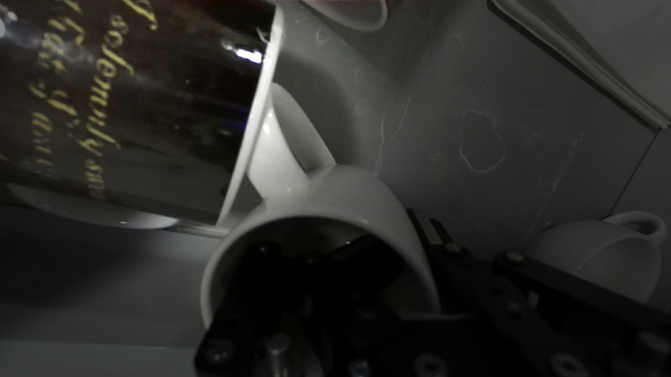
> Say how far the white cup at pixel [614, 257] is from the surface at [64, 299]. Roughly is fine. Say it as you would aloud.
thirty-five centimetres
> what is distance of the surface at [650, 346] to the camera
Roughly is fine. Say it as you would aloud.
eight centimetres
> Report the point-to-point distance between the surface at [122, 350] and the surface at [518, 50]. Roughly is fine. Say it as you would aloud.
twenty-six centimetres
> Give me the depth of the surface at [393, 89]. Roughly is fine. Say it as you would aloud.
twenty-one centimetres
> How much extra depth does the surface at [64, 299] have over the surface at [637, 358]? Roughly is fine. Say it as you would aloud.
seven centimetres
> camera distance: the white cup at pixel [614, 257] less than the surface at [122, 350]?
no
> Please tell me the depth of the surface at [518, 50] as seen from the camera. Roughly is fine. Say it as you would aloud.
twenty-three centimetres
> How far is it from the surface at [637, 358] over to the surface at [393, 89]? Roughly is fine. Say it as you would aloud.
sixteen centimetres
